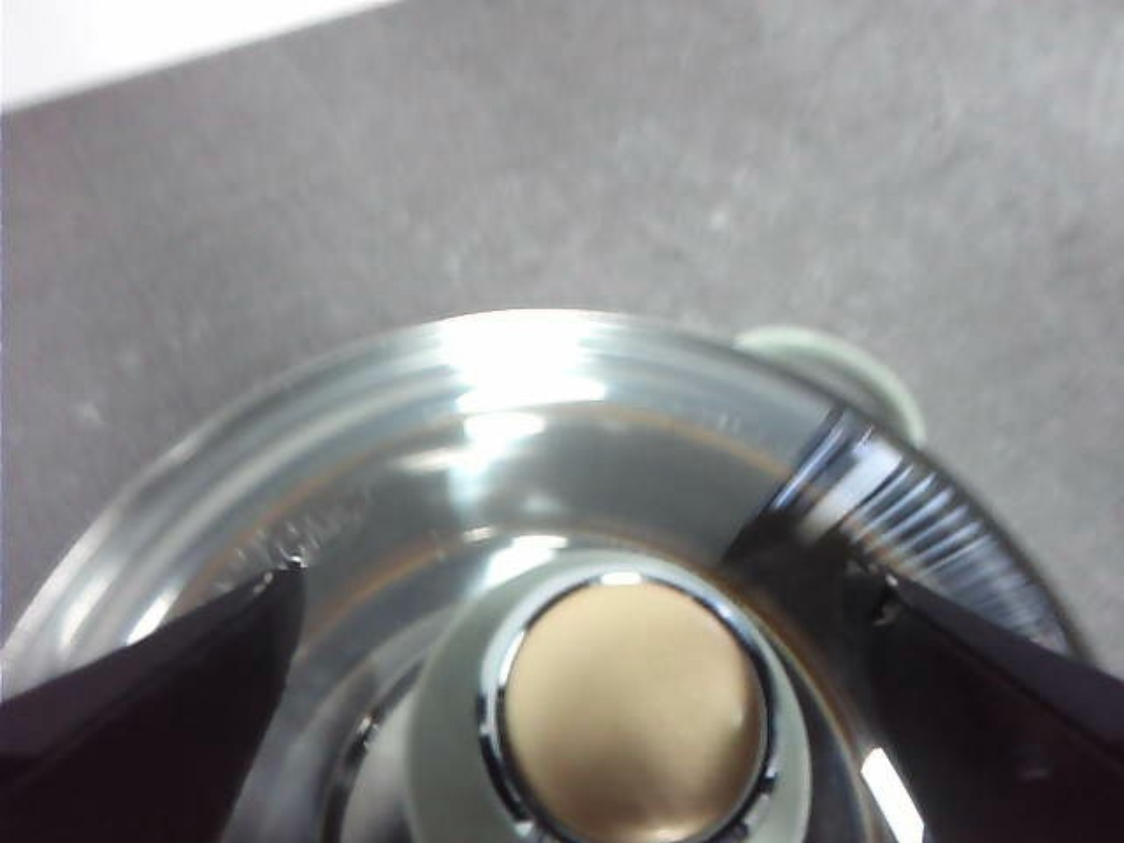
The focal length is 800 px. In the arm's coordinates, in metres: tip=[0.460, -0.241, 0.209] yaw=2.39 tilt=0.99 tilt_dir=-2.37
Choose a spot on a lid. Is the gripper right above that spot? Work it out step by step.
Lid: at (527, 404)
Where the gripper would land: (575, 583)
Offset right in the picture ≈ -0.009 m
Offset up in the picture ≈ 0.079 m
Picture right, in the arm's axes = (cos(yaw), sin(yaw)) = (cos(2.39), sin(2.39)) = (-0.731, 0.683)
Picture up, in the arm's axes = (-sin(yaw), cos(yaw)) = (-0.683, -0.731)
Move = offset right × picture right + offset up × picture up = -0.009 × (-0.731, 0.683) + 0.079 × (-0.683, -0.731) = (-0.047, -0.064) m
New position = tip + move = (0.460, -0.241) + (-0.047, -0.064) = (0.413, -0.305) m
Length of the move = √((-0.047)² + (-0.064)²) = 0.079 m
Lined up (within 0.02 m)? 0.079 ≥ 0.02, so no
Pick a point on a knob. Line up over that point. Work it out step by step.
Knob: at (631, 703)
Where the gripper would land: (575, 583)
Offset right in the picture ≈ 0.009 m
Offset up in the picture ≈ -0.019 m
Picture right, in the arm's axes = (cos(yaw), sin(yaw)) = (cos(2.39), sin(2.39)) = (-0.731, 0.683)
Picture up, in the arm's axes = (-sin(yaw), cos(yaw)) = (-0.683, -0.731)
Move = offset right × picture right + offset up × picture up = 0.009 × (-0.731, 0.683) + (-0.019) × (-0.683, -0.731) = (0.006, 0.020) m
New position = tip + move = (0.460, -0.241) + (0.006, 0.020) = (0.466, -0.221) m
Length of the move = √(0.006² + 0.020²) = 0.021 m
Lined up to begin with (within 0.02 m)? 0.021 ≥ 0.02, so no
